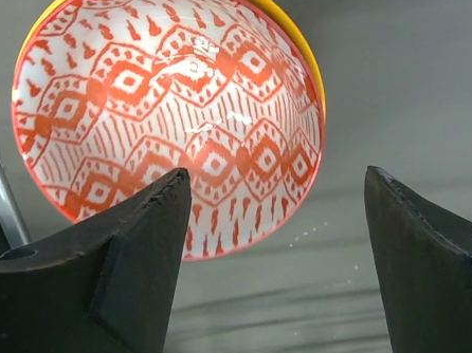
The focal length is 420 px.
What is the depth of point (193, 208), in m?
0.194
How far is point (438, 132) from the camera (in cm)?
24.1
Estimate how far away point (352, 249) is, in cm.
26.6
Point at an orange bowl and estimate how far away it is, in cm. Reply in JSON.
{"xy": [167, 108], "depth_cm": 19.9}
